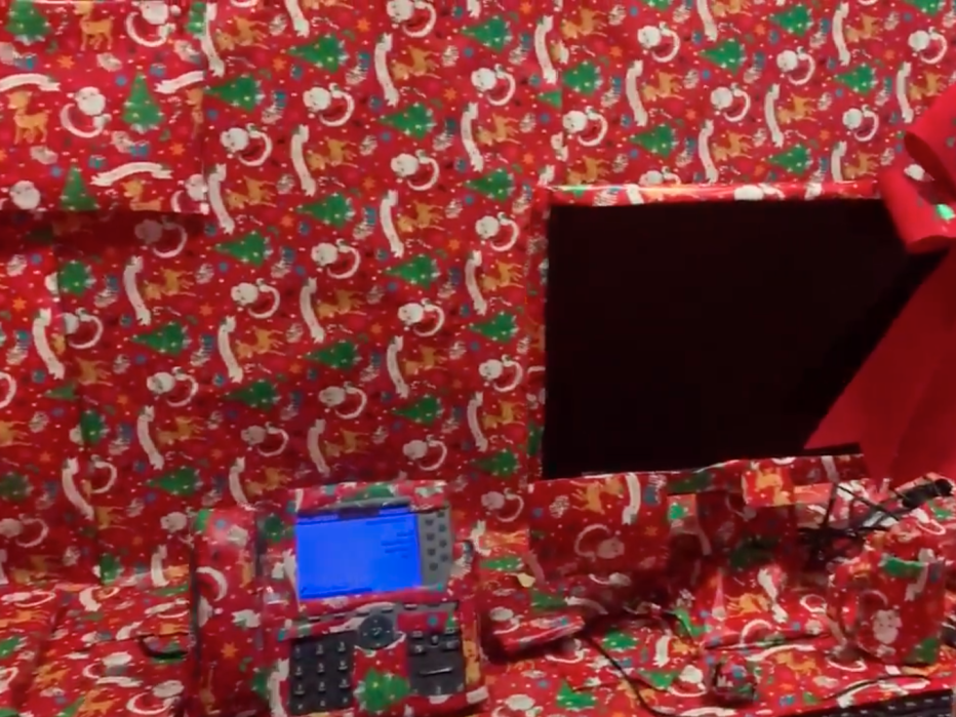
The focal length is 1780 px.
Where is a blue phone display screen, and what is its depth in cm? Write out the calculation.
Position in the image: (357, 554)
Edge pixels: (297, 560), (420, 547)
Apparent size = sqrt((420 - 297)**2 + (560 - 547)**2) = 124 px
Physical size ~ 11.6 cm
Depth = focal length * physical size / apparent size = 1780 * 11.6 / 124 = 166.5 cm
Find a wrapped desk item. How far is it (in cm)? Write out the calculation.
Position in the image: (895, 591)
Edge pixels: (875, 658), (921, 507)
Apparent size = sqrt((921 - 875)**2 + (658 - 507)**2) = 158 px
Physical size ~ 15.3 cm
Depth = focal length * physical size / apparent size = 1780 * 15.3 / 158 = 172.4 cm
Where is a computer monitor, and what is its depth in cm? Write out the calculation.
Position in the image: (711, 325)
Edge pixels: (547, 383), (937, 256)
Apparent size = sqrt((937 - 547)**2 + (383 - 256)**2) = 410 px
Physical size ~ 40.0 cm
Depth = focal length * physical size / apparent size = 1780 * 40.0 / 410 = 173.7 cm
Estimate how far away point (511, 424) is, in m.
1.998
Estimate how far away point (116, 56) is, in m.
1.797
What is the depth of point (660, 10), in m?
1.958
